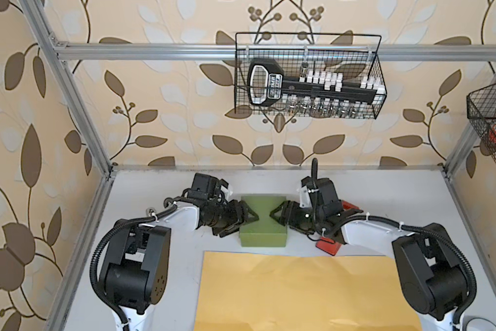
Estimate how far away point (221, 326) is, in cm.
89.7
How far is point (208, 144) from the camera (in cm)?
119.1
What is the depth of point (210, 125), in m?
1.131
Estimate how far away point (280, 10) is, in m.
0.867
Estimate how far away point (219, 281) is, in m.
0.987
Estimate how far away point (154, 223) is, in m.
0.624
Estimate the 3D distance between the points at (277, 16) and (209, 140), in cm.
44.4
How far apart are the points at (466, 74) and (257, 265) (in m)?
0.782
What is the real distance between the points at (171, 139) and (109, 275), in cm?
68.5
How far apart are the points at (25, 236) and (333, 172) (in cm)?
90.8
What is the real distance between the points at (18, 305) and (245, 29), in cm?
85.2
